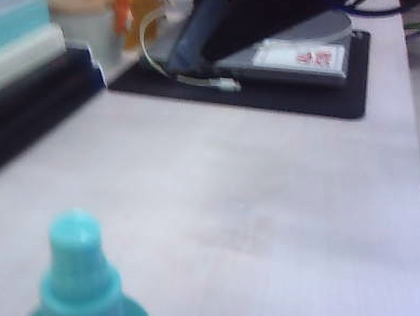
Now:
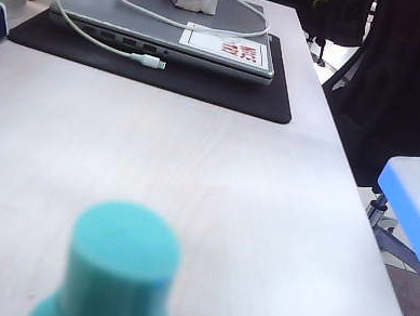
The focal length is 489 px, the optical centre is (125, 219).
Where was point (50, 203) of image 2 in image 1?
[130, 214]
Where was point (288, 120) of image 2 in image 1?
[361, 115]
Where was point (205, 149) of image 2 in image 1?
[270, 155]
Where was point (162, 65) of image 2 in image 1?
[237, 88]
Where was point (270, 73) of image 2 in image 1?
[343, 73]
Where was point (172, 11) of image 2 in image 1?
hidden
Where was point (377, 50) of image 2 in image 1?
out of view
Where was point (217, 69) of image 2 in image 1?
[291, 79]
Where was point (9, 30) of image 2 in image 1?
[107, 83]
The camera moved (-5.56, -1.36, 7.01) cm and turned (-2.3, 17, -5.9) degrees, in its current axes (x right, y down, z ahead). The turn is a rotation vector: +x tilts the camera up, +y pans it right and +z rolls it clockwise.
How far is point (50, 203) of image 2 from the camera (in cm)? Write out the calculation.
Same point in image 1: (130, 214)
Lens distortion: small
With the camera's turn undone = (130, 214) rotated by (2.3, -17, 5.9) degrees = (-17, 186)
Parallax in x = -17 - 50 = -67 px
Pixels from centre = -17 - 125 = -142 px
Depth = (focal length × move right - pixels from centre × move ahead) / parallax = (489 × (-5.56) - (-142) × 7.01) / (-67) = (-2718.84 - (-995.42)) / (-67) = -1723.42 / (-67) = 25.7 cm
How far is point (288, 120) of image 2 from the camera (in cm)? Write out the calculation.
Same point in image 1: (361, 115)
Lens distortion: small
With the camera's turn undone = (361, 115) rotated by (2.3, -17, 5.9) degrees = (211, 121)
Parallax in x = 211 - 288 = -77 px
Pixels from centre = 211 - 125 = 86 px
Depth = (focal length × move right - pixels from centre × move ahead) / parallax = (489 × (-5.56) - 86 × 7.01) / (-77) = (-2718.84 - 602.86) / (-77) = -3321.7 / (-77) = 43.1 cm
